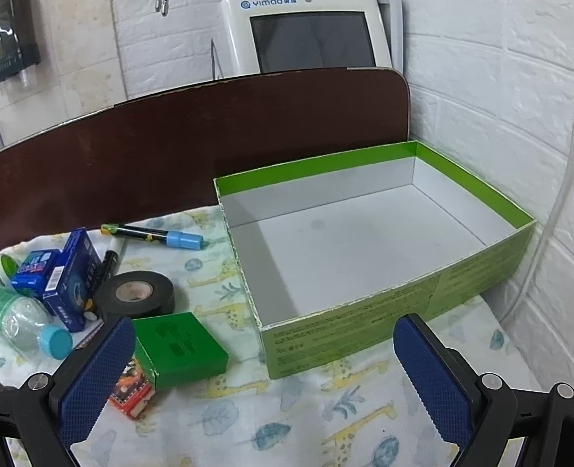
In this image, the depth of the spot at <199, 97> is roughly 30 centimetres.
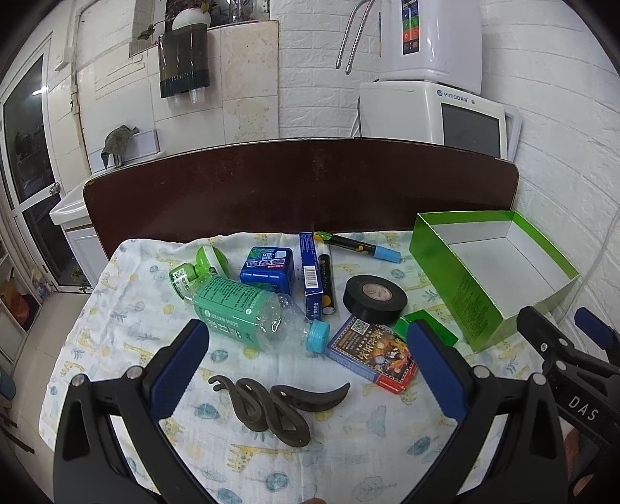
In this image, the depth of the spot at <424, 216> is roughly 33 centimetres.
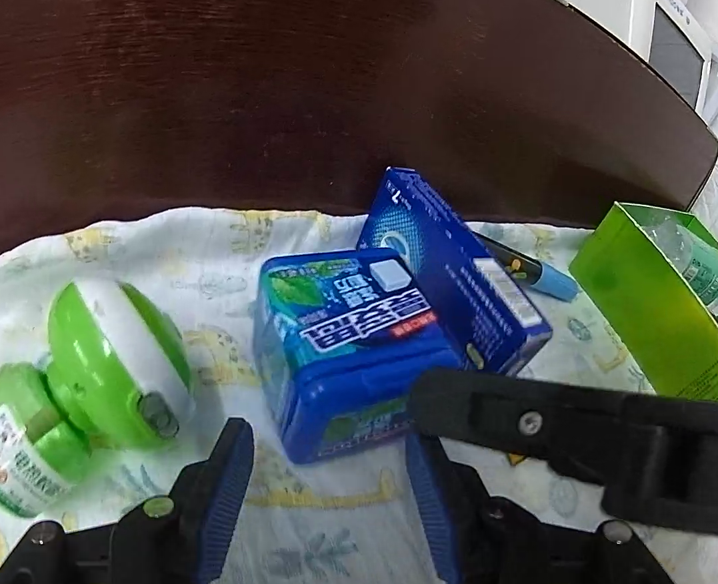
In this image, the depth of the spot at <69, 116> is roughly 12 centimetres.
